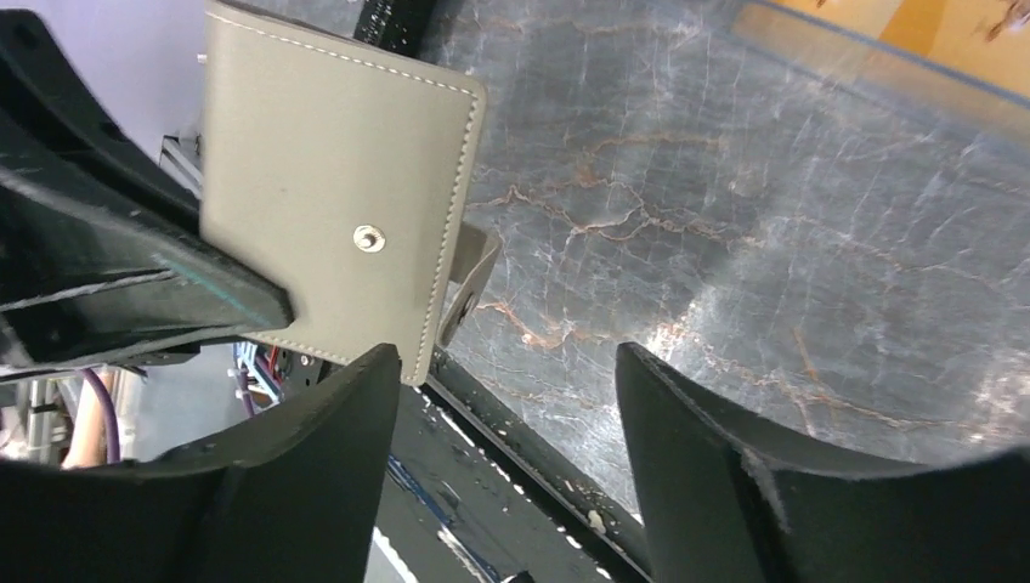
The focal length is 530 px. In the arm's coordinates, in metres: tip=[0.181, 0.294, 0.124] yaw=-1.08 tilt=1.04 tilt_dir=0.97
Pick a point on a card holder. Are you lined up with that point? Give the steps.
Card holder: pixel (345, 124)
Going straight down, the gripper lands at: (669, 328)
Gap right in the image ≈ -0.026 m
Gap up in the image ≈ 0.062 m
Image right, in the arm's axes = (cos(yaw), sin(yaw)) = (cos(-1.08), sin(-1.08)) = (0.471, -0.882)
Image up, in the arm's axes = (-sin(yaw), cos(yaw)) = (0.882, 0.471)
Move = gap right · image right + gap up · image up = -0.026 · (0.471, -0.882) + 0.062 · (0.882, 0.471) = (0.042, 0.052) m
Goal = tip + move = (0.181, 0.294) + (0.042, 0.052) = (0.223, 0.346) m
Length of the move = √(0.042² + 0.052²) = 0.067 m
Lined up (within 0.02 m)? 0.067 ≥ 0.02, so no
